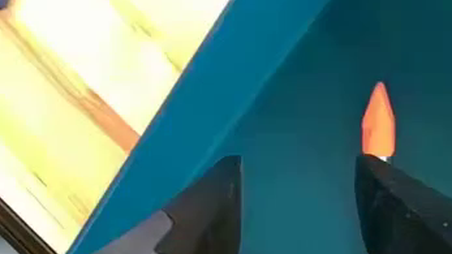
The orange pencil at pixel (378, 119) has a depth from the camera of 14.8 centimetres.
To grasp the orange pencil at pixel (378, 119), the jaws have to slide right.
